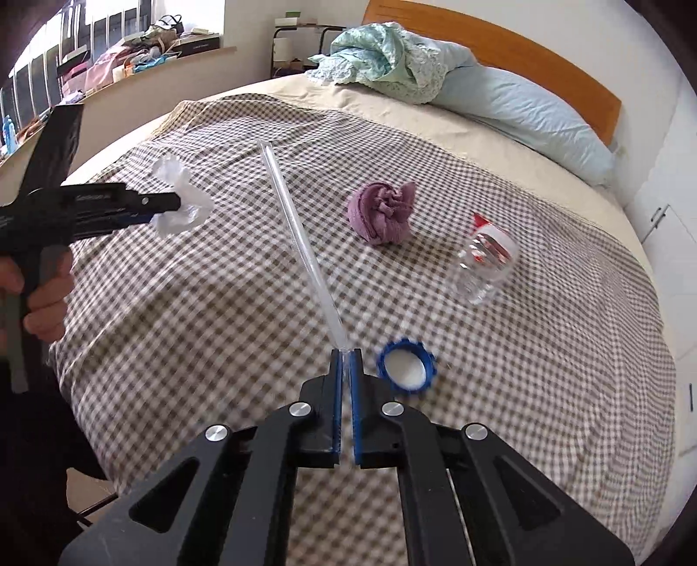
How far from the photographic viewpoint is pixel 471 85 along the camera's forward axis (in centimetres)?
72.6

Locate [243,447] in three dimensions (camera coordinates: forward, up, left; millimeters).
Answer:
(65, -47, 30)

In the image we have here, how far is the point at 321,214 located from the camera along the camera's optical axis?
327 mm

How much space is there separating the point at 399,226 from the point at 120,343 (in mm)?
318

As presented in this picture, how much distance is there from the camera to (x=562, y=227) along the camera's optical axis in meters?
0.414

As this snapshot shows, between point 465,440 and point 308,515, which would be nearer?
point 465,440

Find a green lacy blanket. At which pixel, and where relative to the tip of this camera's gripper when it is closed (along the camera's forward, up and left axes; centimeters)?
(384, 61), offset (56.7, 84.8, -13.4)

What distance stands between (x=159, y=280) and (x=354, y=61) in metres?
1.000

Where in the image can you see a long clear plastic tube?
(296,231)

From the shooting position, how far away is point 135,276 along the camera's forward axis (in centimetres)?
22.0

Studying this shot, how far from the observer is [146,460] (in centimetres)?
13.5

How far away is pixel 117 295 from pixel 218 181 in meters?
0.210

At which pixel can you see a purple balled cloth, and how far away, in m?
(382,213), 0.295 m

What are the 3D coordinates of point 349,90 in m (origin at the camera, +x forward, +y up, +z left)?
(0.779, 0.715, -0.010)

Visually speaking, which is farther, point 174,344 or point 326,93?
point 326,93

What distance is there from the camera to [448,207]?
15.34 inches

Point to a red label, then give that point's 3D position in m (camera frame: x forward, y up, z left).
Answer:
(486, 257), at (0.252, 0.033, -0.146)

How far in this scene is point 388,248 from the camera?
0.318m

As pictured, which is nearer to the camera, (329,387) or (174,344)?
(329,387)

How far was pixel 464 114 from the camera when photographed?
2.682 feet

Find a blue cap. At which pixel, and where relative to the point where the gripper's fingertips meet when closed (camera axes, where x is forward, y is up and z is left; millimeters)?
(406,366), offset (97, -32, -52)

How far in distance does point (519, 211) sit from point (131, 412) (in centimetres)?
62.0

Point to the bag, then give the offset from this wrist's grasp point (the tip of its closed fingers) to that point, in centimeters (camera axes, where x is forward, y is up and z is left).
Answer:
(193, 210), offset (6.4, 10.2, 12.9)
